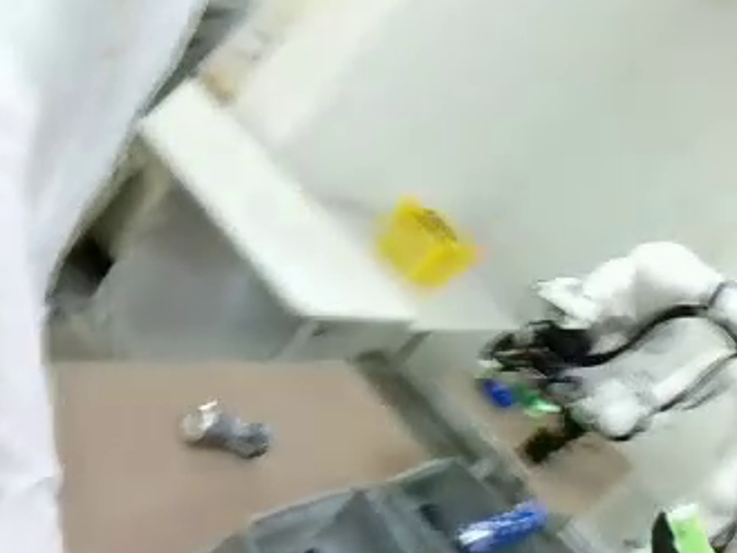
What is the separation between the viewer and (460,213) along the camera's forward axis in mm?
3575

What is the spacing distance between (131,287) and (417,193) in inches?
46.14

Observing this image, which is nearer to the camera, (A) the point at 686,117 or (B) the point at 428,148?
(B) the point at 428,148

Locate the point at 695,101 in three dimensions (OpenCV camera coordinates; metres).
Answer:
(1.495, -0.826, 3.481)

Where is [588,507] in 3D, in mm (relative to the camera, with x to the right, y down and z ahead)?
(644, 670, 2249)

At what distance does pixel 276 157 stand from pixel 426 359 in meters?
1.309

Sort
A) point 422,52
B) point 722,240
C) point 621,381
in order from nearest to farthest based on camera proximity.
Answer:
point 621,381 < point 422,52 < point 722,240

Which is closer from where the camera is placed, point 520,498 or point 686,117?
point 520,498

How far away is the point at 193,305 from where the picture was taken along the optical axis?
8.482ft

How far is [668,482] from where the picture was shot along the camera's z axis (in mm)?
3387

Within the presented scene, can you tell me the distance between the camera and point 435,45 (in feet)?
8.355

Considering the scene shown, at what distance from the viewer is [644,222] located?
3550mm

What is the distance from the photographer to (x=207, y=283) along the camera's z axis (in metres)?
2.566

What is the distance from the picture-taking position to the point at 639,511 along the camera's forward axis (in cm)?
255.1

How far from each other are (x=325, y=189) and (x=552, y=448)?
1116 millimetres

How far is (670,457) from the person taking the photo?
3404 millimetres

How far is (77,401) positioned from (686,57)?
11.156 feet

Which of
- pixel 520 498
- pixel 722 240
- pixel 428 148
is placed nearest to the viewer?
pixel 520 498

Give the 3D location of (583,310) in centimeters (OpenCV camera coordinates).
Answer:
(30.7, 4.6, 113.3)

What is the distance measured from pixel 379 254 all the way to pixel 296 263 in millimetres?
859

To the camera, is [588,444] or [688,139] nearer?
[588,444]

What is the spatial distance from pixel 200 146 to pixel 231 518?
1.257 metres

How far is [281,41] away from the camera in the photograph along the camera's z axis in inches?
93.87
